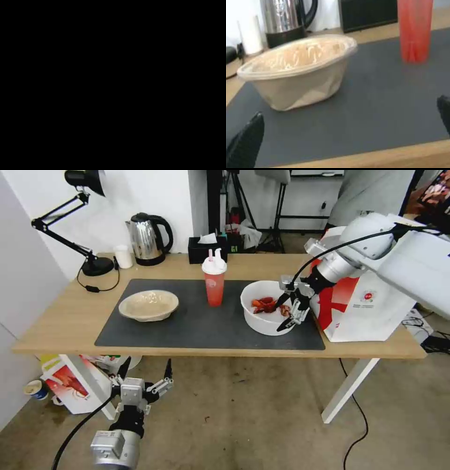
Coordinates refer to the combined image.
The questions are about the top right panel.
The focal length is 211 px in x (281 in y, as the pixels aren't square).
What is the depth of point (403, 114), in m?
0.30
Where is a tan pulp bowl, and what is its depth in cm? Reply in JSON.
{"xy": [299, 68], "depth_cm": 30.8}
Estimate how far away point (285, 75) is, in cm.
30.1
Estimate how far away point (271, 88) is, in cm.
32.5
